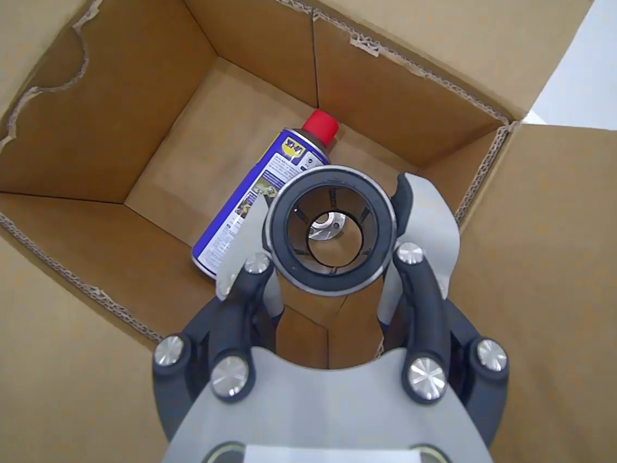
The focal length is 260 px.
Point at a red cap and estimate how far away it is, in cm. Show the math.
Pixel: (320, 125)
Edges: (309, 117), (334, 136)
Apparent size = √((334 - 309)² + (136 - 117)²) = 31 px
True size ≈ 3.3 cm
Distance from the camera = focal length · true size / apparent size = 260 · 3.3 / 31 = 27.7 cm
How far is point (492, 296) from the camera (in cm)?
13.0
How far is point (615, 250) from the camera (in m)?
0.099
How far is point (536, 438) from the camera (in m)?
0.093
